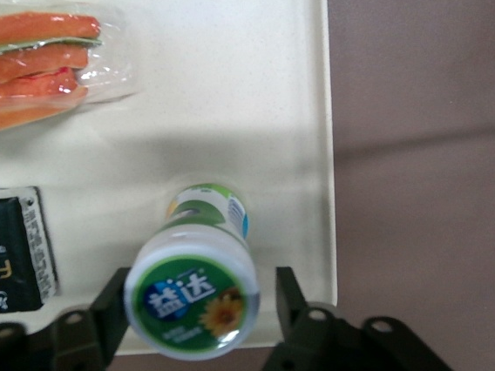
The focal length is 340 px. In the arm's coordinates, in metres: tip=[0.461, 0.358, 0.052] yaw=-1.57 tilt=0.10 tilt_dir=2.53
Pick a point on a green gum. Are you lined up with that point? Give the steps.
Green gum: pixel (193, 303)
Where the gripper would land: (207, 277)
Gap right in the image ≈ -0.002 m
Gap up in the image ≈ 0.004 m
Image right, in the arm's axes = (cos(yaw), sin(yaw)) = (cos(-1.57), sin(-1.57)) = (0.001, -1.000)
Image up, in the arm's axes = (-sin(yaw), cos(yaw)) = (1.000, 0.001)
Move = gap right * image right + gap up * image up = -0.002 * (0.001, -1.000) + 0.004 * (1.000, 0.001) = (0.004, 0.002) m
Target = tip + move = (0.461, 0.358) + (0.004, 0.002) = (0.465, 0.360) m
Length of the move = sqrt(0.004^2 + 0.002^2) = 0.004 m
Lined up (within 0.02 m)? 0.004 < 0.02, so yes
